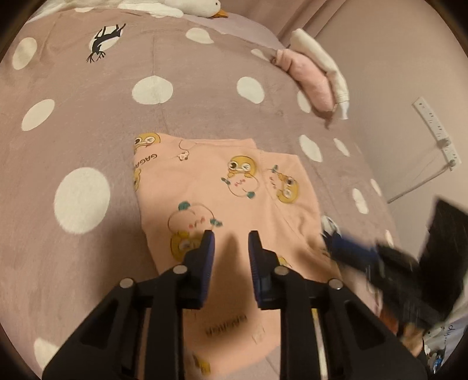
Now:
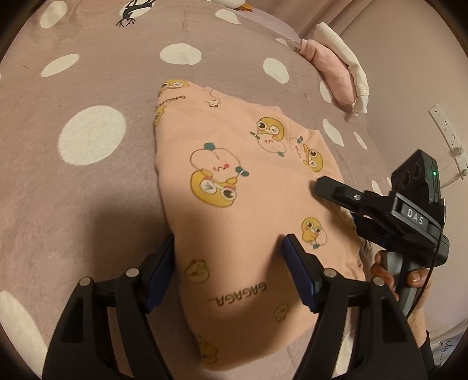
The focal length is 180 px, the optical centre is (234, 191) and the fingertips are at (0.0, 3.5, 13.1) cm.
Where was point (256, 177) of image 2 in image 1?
[230, 225]
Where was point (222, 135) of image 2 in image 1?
[194, 190]
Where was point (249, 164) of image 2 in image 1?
[222, 214]
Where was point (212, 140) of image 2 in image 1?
[185, 198]
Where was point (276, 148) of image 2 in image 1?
[247, 188]
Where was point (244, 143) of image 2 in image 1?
[215, 193]
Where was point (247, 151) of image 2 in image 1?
[218, 201]
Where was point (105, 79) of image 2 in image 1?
[83, 133]
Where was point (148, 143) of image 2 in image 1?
[132, 206]
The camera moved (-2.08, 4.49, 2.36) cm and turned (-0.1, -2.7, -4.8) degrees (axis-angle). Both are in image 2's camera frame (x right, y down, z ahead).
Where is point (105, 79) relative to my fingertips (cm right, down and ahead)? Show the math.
Match in image 1: (83, 133)
Lens distortion: too large to triangulate
Depth ≈ 13.9 cm
Right of the camera ≈ -15.2 cm
Down from the camera ≈ -13.3 cm
Offset = (right, down, depth) - fingertips = (-15.2, -13.3, 13.9) - (0.0, 3.5, 13.1) = (-15.2, -16.8, 0.8) cm
Would closing now pinch that exact spot? no
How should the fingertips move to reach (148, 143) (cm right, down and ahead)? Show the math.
Match in image 1: (132, 206)
Lens distortion: too large to triangulate
Depth ≈ 13.0 cm
Right of the camera ≈ -7.0 cm
Down from the camera ≈ -3.9 cm
Offset = (right, down, depth) - fingertips = (-7.0, -3.9, 13.0) - (0.0, 3.5, 13.1) = (-7.0, -7.4, -0.1) cm
Would closing now pinch that exact spot? no
